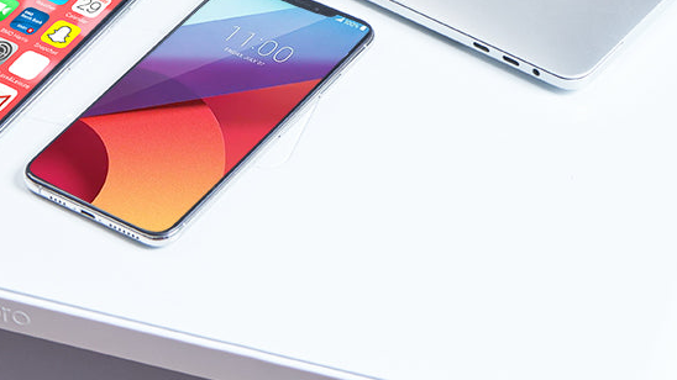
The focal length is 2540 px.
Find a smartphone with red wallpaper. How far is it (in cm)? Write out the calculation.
Position in the image: (197, 107)
Edge pixels: (68, 206), (327, 6)
Size in pixels = sqrt((327 - 68)^2 + (206 - 6)^2) = 327 px
Actual size ≈ 13.8 cm
Distance from the camera = focal length * actual size / size in pixels = 2540 * 13.8 / 327 = 107.2 cm
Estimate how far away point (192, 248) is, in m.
1.028
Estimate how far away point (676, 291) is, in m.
1.005
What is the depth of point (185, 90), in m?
1.082
